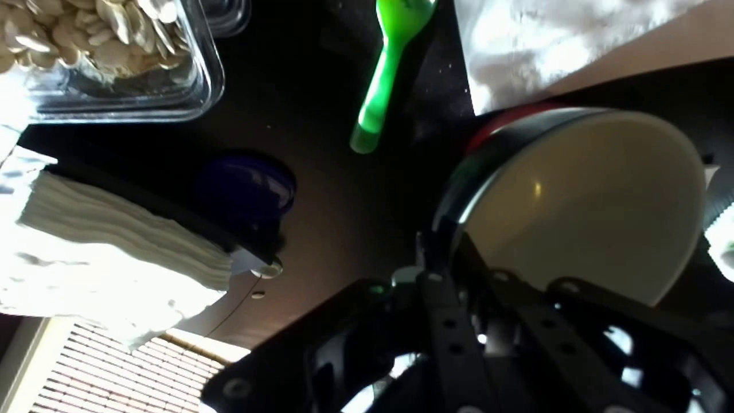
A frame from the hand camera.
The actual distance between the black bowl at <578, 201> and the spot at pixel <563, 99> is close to 0.146 m.
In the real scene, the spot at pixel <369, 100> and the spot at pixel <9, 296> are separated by 0.367 m, point to point.
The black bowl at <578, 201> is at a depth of 0.188 m.
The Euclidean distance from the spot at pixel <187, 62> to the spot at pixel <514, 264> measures 0.195 m.
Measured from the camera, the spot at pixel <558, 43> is 0.266 m away.
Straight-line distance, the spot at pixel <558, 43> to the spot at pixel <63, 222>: 0.373 m.
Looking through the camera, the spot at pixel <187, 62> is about 0.220 m away.
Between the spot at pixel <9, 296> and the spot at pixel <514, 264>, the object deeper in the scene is the spot at pixel <9, 296>.
